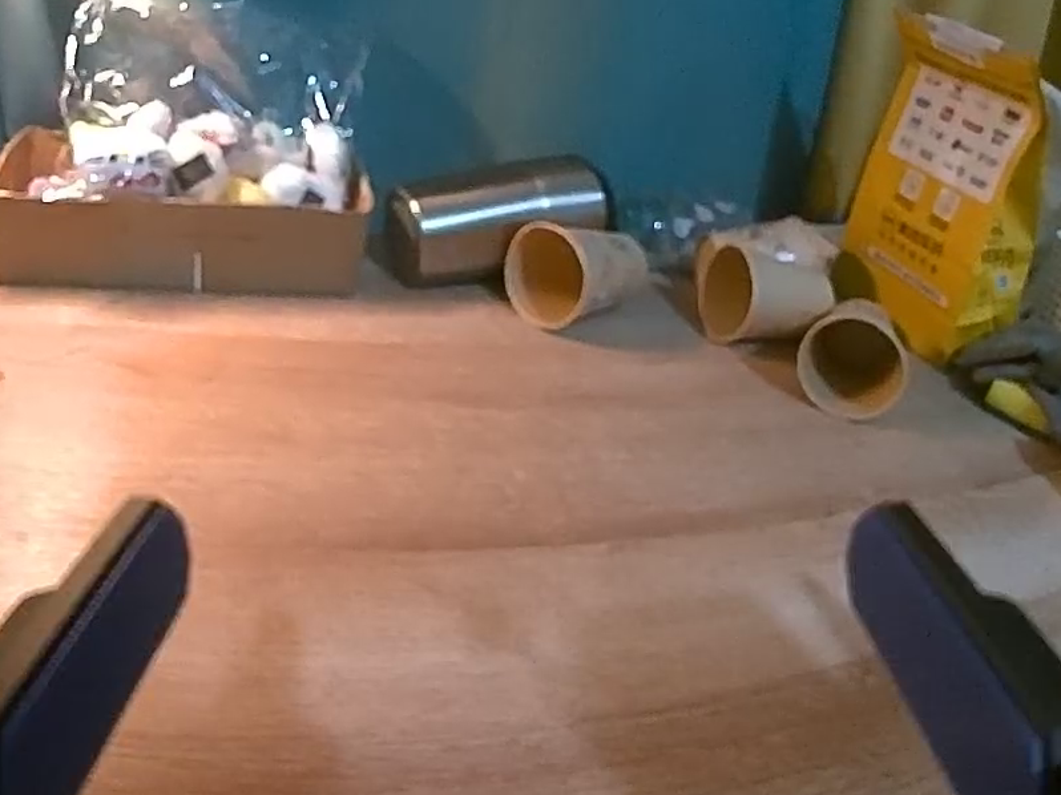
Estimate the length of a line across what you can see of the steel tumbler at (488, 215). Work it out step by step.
True size ≈ 7.3 cm
Edge pixels: (478, 168), (501, 268)
Size in the image = √((501 - 478)² + (268 - 168)²) = 103 px
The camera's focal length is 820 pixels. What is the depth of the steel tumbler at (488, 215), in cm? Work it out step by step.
Depth = focal length · true size / size in the image = 820 · 7.3 / 103 = 58.1 cm
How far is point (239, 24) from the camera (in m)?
0.519
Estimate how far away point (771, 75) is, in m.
0.688
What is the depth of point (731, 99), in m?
0.686
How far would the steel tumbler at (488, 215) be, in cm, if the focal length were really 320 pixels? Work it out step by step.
Depth = focal length · true size / size in the image = 320 · 7.3 / 103 = 22.7 cm
